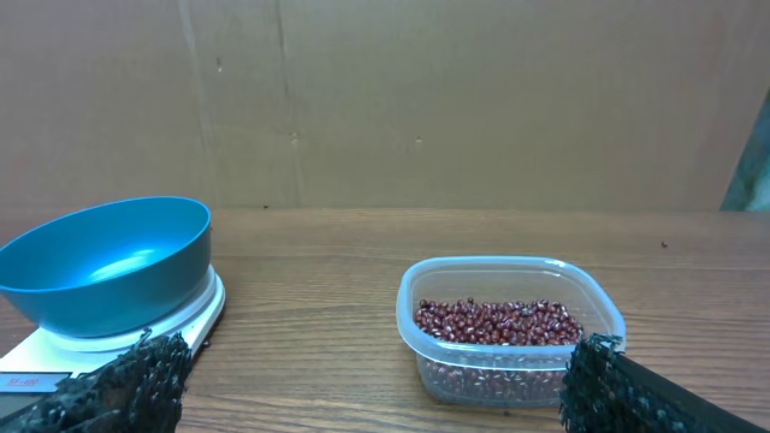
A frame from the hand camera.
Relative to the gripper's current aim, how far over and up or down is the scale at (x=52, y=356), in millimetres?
Left: 275mm, down: 170mm.

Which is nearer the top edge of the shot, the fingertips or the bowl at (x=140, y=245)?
The bowl at (x=140, y=245).

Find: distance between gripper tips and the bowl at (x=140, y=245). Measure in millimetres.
415mm.

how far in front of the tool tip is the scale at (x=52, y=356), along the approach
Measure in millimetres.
170mm.

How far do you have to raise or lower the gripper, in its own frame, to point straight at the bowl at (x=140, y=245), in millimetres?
Down: 134mm.

